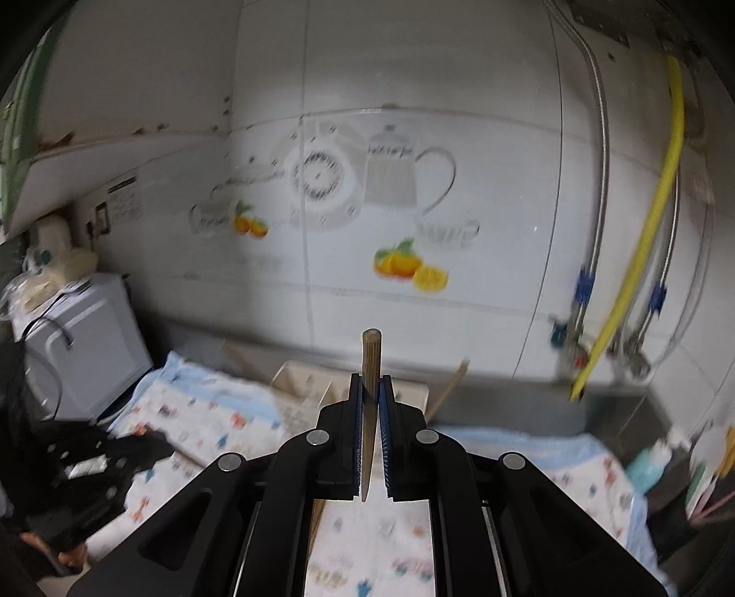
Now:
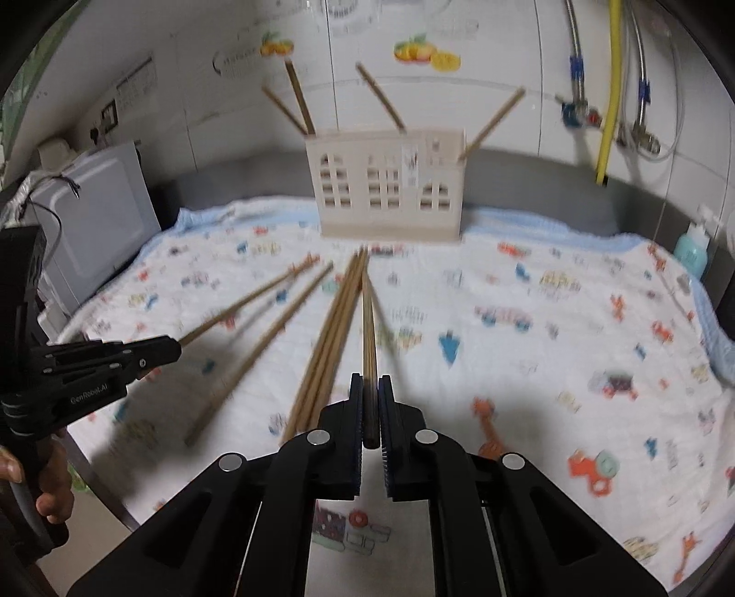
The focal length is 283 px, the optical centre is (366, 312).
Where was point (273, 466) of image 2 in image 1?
on the gripper
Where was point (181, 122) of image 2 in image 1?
[166, 269]
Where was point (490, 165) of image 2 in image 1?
[459, 390]
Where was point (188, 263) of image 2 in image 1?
[178, 440]
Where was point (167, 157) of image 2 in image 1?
[156, 295]
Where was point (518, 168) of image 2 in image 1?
[487, 393]
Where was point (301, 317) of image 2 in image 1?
hidden
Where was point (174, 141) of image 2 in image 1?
[161, 283]
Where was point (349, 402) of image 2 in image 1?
on the gripper
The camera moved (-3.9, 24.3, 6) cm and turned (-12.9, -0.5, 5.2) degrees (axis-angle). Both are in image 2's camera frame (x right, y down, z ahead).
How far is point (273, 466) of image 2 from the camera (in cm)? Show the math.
Match in image 1: it moves with the camera, so can't triangulate
Depth by eye ~ 6.6 cm
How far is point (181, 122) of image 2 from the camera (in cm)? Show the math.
Match in image 1: (166, 269)
Lens distortion: too large to triangulate
Depth by eye ~ 39.9 cm
